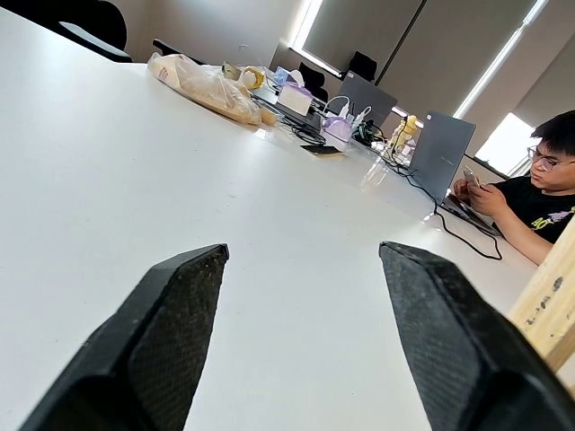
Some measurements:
The point at <452, 227> and the laptop at pixel <437, 152> sit about 333 mm from each other.
In terms of distance to the camera, between the point at <216, 114> and the laptop at pixel <437, 152> the larger belongs to the laptop at pixel <437, 152>.
Along the camera's viewing axis, the point at <452, 227> is 668 mm out.
From where the picture was taken, the point at <14, 395> is about 93 mm away.
Between the point at <83, 32> and the point at <178, 367>, the nearer to the camera turns out to be the point at <178, 367>.
The estimated distance from the point at <345, 114> to the point at <83, 32> is 915 mm.
